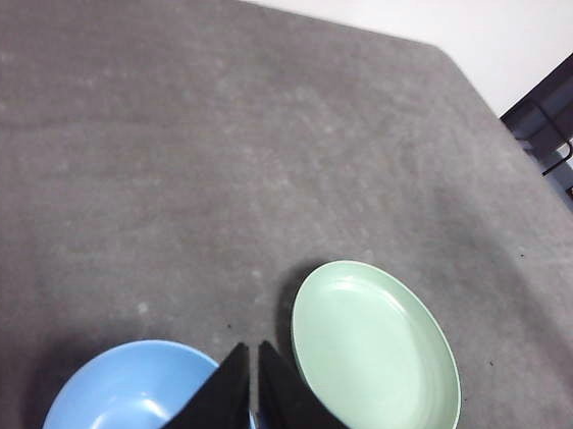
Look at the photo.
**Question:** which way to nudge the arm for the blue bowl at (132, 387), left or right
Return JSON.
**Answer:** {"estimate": "left"}

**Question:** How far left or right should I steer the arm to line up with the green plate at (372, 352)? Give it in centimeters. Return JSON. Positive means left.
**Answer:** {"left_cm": -11.9}

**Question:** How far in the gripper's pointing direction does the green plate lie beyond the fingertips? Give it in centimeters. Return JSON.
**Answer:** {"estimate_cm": 29.9}

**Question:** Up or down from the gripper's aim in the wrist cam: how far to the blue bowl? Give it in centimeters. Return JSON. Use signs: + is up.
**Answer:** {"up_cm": -14.3}

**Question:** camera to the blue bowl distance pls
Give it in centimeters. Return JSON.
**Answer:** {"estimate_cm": 33.5}

